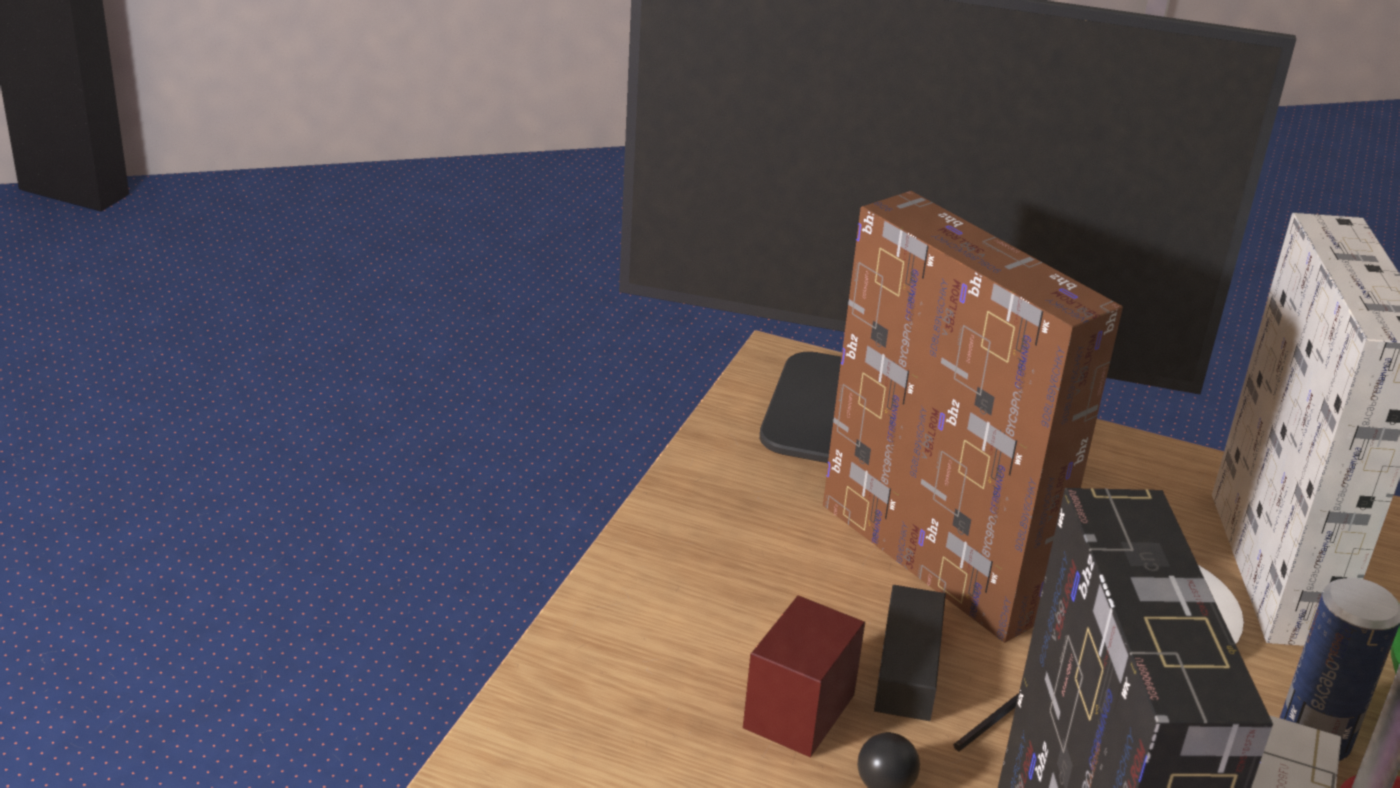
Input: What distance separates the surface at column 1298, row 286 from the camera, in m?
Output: 1.29 metres.
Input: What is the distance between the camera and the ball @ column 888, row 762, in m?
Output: 1.12 metres.
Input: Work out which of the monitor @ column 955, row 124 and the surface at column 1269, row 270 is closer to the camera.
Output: The monitor @ column 955, row 124.
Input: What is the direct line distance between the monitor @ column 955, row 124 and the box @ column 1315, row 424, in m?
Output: 0.37 metres.
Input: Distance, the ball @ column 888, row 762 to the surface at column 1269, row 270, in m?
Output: 2.34 metres.
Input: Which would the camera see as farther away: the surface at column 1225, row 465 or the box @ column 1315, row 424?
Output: The surface at column 1225, row 465.
